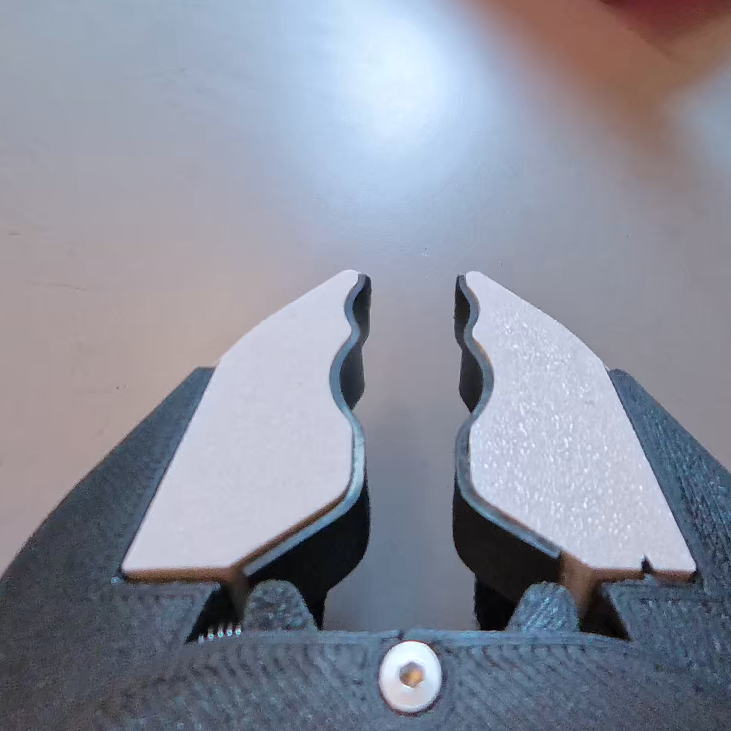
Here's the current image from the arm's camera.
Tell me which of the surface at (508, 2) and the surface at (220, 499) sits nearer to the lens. The surface at (220, 499)
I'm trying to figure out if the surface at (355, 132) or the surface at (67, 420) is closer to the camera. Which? The surface at (67, 420)
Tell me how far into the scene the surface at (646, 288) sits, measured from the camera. 194 mm
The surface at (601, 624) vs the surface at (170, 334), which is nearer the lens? The surface at (601, 624)
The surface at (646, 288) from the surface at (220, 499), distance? 182 mm
